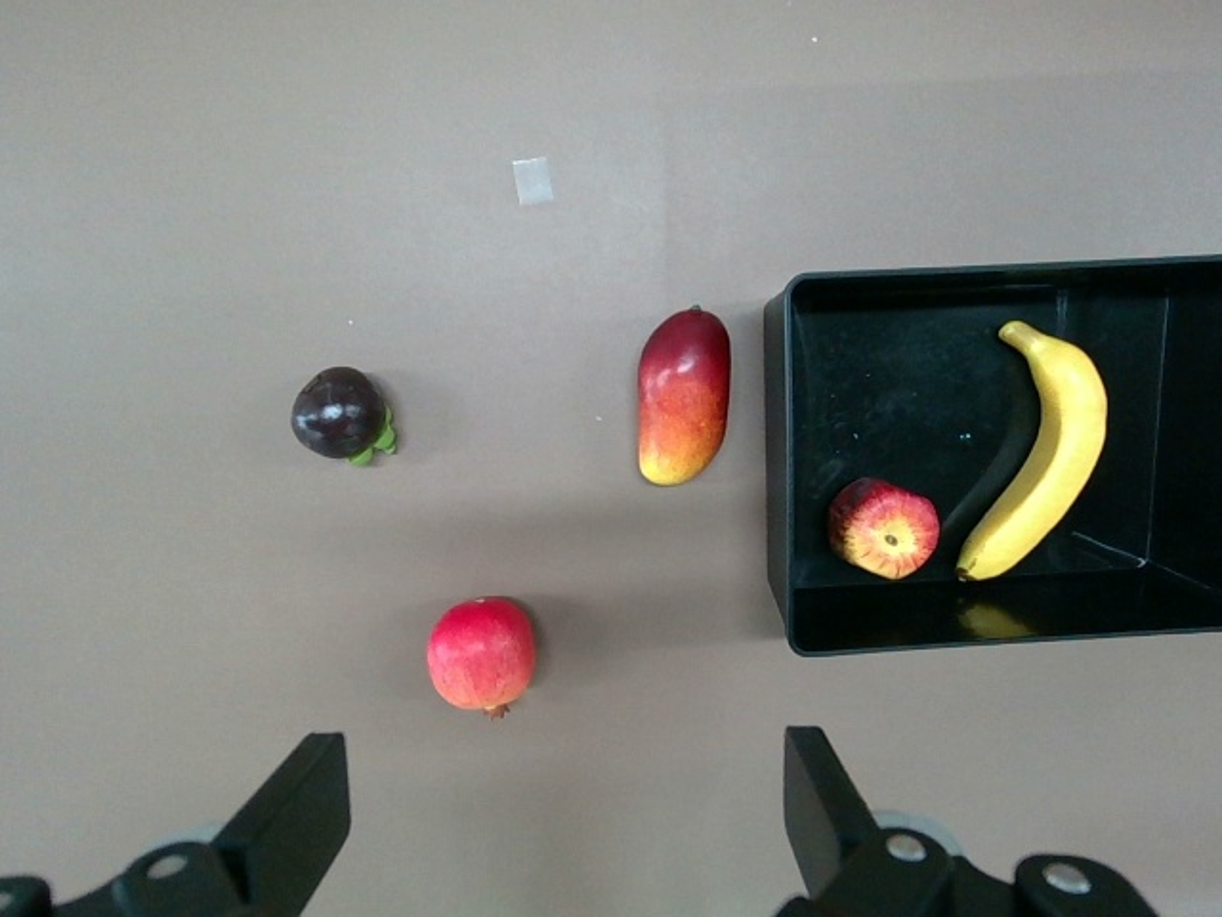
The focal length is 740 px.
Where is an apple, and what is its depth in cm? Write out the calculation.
Position in the image: (883, 530)
Opposite edges: (832, 507), (934, 550)
Size in pixels = √((934 − 832)² + (550 − 507)²) = 111 px
Actual size ≈ 7.3 cm
Depth = focal length × actual size / size in pixels = 740 × 7.3 / 111 = 48.7 cm
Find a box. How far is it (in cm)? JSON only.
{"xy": [781, 480], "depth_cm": 47.6}
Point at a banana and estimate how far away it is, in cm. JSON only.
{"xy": [1049, 453], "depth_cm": 53.1}
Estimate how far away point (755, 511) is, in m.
0.56
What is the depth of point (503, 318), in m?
0.53
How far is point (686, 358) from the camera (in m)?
0.48
